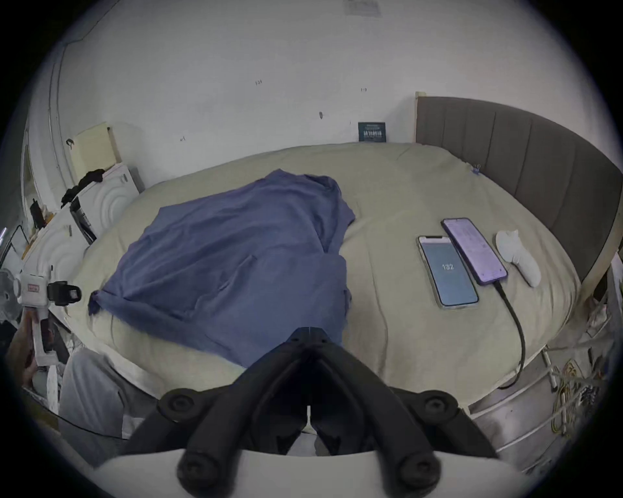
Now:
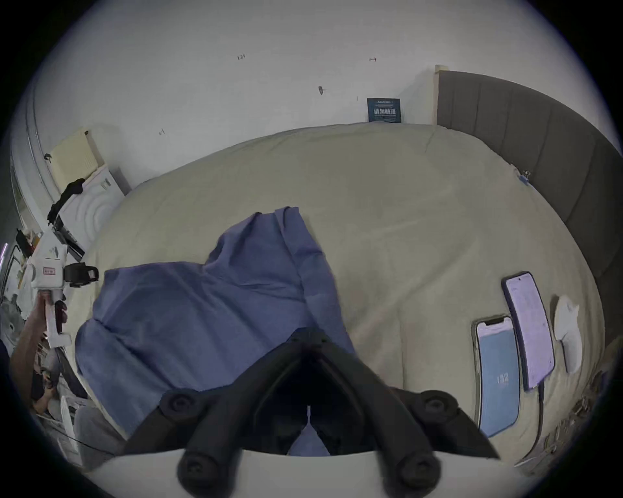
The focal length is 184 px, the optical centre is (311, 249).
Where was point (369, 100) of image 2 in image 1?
[360, 124]
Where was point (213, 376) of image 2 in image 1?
[245, 265]
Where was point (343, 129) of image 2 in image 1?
[337, 146]
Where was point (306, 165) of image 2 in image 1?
[308, 168]
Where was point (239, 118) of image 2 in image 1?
[252, 135]
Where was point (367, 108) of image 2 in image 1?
[358, 130]
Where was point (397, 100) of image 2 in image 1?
[383, 124]
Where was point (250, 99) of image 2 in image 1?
[262, 119]
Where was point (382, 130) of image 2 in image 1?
[368, 147]
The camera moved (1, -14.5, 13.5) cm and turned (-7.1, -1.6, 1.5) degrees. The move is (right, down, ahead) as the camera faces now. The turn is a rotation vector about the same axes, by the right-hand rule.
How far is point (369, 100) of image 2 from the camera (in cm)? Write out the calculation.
Same point in image 1: (360, 124)
Lens distortion: too large to triangulate
Estimated depth ~ 68.9 cm
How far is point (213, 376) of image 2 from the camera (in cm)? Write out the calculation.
Same point in image 1: (245, 265)
Lens distortion: too large to triangulate
Estimated depth ~ 15.0 cm
